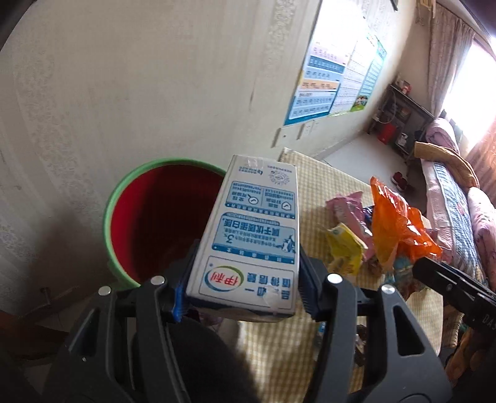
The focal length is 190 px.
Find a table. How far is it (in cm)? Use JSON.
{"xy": [316, 186], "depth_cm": 39.7}
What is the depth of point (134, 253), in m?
0.309
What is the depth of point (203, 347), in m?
0.150
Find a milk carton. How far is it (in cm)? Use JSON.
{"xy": [248, 236], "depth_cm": 9.8}
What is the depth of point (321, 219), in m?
0.338
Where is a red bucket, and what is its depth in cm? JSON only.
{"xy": [161, 223], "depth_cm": 40.1}
